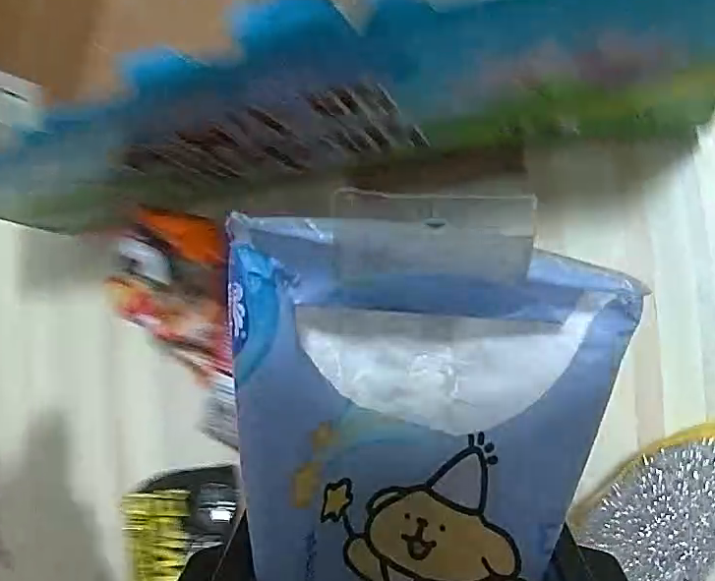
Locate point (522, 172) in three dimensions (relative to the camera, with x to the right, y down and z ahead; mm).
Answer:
(62, -45, 222)

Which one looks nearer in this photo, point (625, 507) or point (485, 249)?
point (485, 249)

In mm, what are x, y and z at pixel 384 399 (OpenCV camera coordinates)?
(3, 14, 78)

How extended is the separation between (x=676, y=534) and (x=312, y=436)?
0.148 m

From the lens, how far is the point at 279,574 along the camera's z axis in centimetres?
8.3

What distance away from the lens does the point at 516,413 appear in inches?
3.02

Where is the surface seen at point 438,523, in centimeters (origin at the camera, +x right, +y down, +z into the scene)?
(1.1, 3.3, 8.0)

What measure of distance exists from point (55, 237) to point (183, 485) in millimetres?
164

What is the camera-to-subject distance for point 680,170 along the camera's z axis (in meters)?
0.200

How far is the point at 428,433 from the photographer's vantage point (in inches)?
3.07

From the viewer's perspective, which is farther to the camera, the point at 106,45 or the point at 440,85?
the point at 106,45

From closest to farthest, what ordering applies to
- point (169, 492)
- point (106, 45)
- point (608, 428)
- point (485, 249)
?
point (485, 249) → point (608, 428) → point (169, 492) → point (106, 45)

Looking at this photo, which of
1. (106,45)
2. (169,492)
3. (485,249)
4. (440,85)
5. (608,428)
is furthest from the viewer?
(106,45)

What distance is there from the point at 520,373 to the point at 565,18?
10.3 cm

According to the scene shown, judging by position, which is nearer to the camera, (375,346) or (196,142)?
(375,346)

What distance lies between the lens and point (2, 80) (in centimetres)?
25.3

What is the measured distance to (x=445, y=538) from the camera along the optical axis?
0.080 metres

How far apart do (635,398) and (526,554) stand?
13.7 cm

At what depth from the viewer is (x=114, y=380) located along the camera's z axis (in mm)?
283

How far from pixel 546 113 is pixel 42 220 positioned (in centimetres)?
23.8

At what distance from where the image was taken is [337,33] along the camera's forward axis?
0.141 m

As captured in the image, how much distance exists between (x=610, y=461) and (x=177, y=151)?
191 millimetres

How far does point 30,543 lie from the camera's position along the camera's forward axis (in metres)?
0.299
